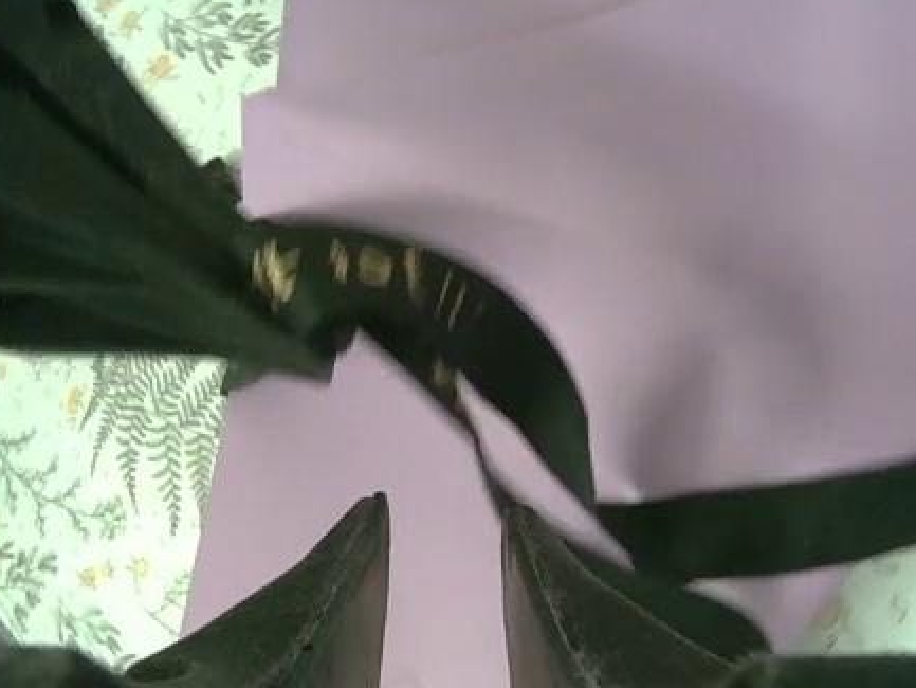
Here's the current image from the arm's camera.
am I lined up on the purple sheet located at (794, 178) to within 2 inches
Nope
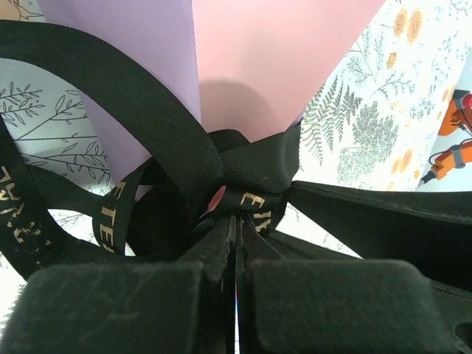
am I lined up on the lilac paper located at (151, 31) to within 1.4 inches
Nope
